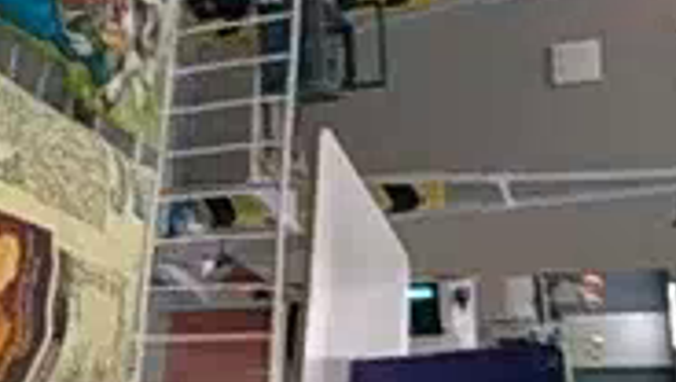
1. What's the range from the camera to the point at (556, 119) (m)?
2.24 m.
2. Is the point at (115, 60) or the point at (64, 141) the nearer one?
The point at (64, 141).
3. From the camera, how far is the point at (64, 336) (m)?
0.31 m.
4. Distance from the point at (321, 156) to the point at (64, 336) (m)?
0.98 m.
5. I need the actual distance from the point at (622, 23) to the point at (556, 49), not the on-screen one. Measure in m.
0.18 m.
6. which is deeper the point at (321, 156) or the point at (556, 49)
The point at (556, 49).
